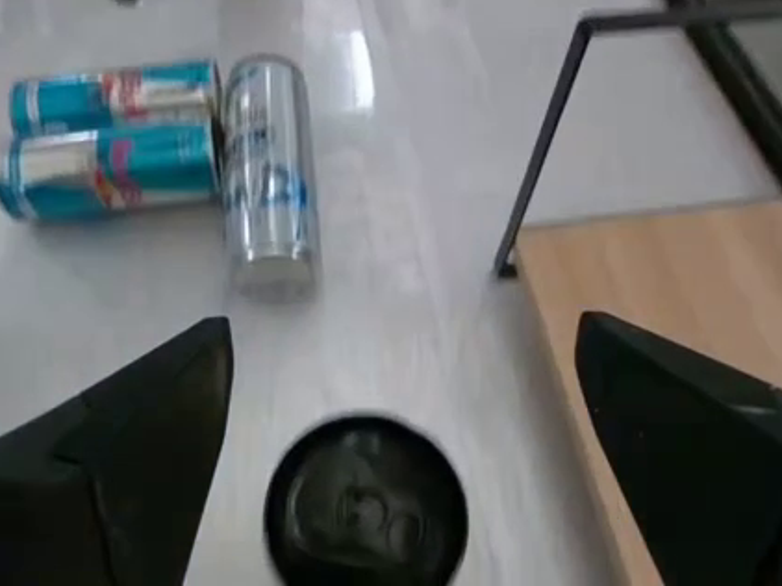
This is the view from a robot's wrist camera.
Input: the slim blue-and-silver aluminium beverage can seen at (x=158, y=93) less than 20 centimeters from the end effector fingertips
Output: nope
